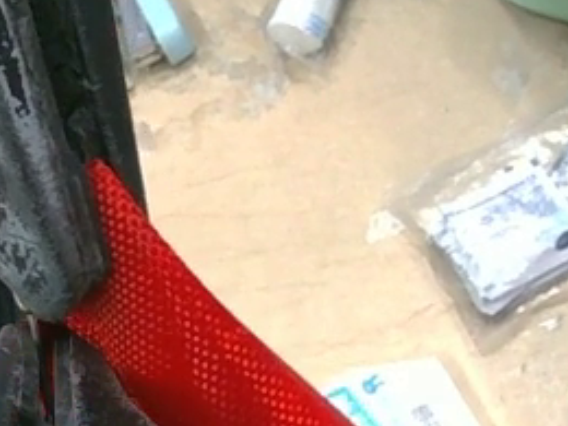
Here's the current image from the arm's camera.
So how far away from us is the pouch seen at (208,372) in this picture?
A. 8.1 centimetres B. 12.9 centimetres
B.
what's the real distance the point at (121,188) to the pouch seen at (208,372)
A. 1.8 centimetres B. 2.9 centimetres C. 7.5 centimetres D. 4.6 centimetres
B.
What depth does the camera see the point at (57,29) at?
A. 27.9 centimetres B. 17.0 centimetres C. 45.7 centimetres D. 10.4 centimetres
D.
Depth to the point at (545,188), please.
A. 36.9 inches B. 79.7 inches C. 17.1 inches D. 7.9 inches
C.
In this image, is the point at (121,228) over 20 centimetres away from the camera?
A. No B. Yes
A.
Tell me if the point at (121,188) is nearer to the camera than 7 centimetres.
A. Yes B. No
B.
